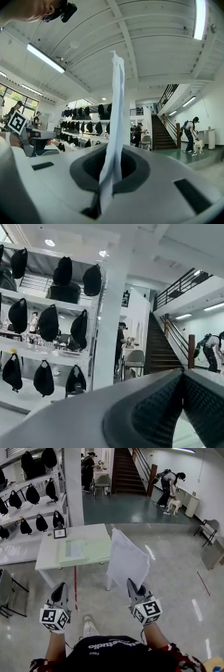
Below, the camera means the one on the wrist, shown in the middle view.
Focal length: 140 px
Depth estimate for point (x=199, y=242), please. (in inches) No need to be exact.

approx. 60in

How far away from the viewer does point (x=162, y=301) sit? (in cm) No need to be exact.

approx. 558cm

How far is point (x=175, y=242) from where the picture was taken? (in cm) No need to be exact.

approx. 171cm

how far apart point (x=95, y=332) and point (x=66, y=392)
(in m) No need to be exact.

approx. 0.76m

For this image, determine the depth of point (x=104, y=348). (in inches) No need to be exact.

approx. 64in

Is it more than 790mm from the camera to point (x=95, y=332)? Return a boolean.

true

